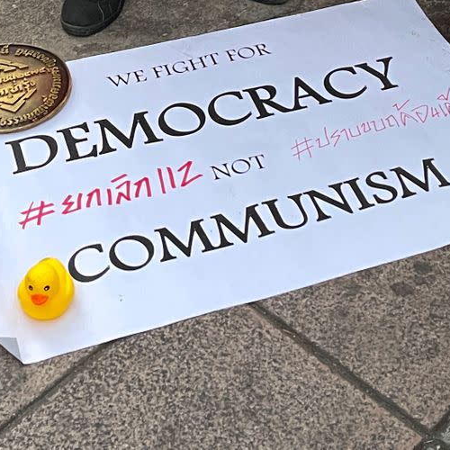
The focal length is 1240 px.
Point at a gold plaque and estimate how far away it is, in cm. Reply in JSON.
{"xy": [6, 88], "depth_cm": 196.0}
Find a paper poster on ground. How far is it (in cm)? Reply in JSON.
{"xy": [243, 169], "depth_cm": 183.4}
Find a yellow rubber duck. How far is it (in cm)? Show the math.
Location: (46, 290)
Edge pixels: (36, 319), (56, 259)
Apparent size = √((56 − 36)² + (319 − 259)²) = 63 px
Real size ≈ 8.3 cm
Depth = focal length × real size ÷ apparent size = 1240 × 8.3 ÷ 63 = 163.4 cm
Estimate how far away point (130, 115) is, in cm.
192.3
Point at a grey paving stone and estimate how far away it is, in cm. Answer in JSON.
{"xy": [433, 314], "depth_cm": 166.0}
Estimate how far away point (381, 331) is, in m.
1.647
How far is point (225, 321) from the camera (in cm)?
167.0
